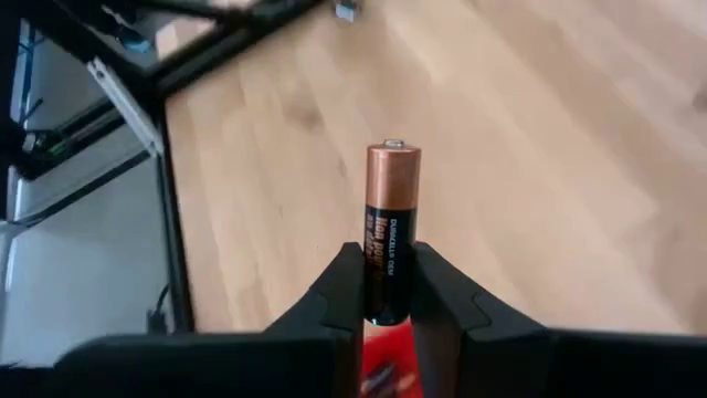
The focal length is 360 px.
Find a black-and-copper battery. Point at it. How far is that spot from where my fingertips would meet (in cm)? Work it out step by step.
Where the fingertips would meet: at (386, 260), depth ≈ 10.9 cm
Black-and-copper battery: at (393, 156), depth ≈ 8.8 cm
Ahead = object depth − fingertip depth = 8.8 − 10.9 = -2.1 cm
Right of the fingertips ≈ 0.0 cm
Down from the fingertips ≈ -2.9 cm
Distance = √(ahead² + right² + down²) = √((-2.1)² + 0.0² + (-2.9)²) = 3.6 cm
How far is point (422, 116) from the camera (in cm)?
42.2
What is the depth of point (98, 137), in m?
0.619
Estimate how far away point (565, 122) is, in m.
0.365
